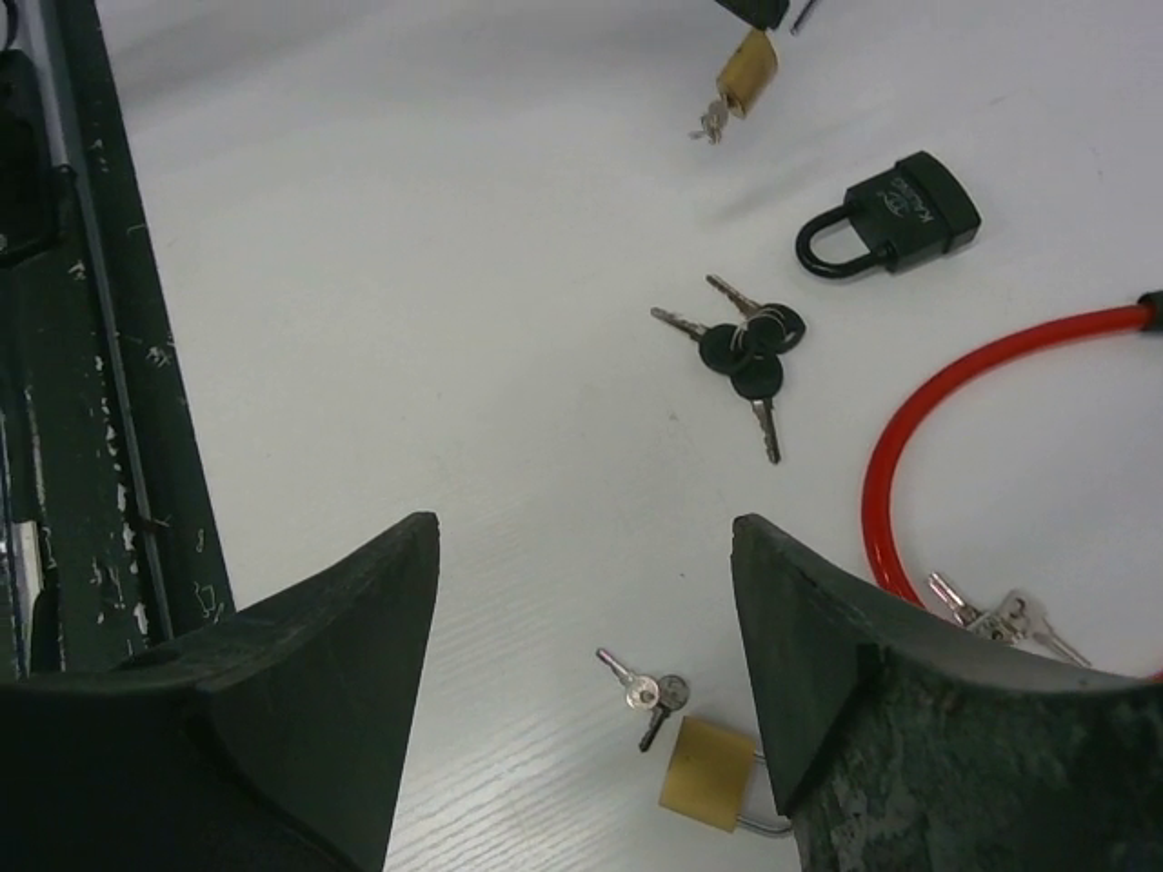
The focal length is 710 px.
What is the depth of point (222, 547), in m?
0.36
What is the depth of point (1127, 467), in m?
0.33
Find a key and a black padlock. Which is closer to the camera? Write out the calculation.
Key: at (673, 685), depth: about 31.0 cm
Black padlock: at (911, 213), depth: about 36.7 cm
Depths: 31.0 < 36.7
Answer: key
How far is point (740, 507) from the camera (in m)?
0.34
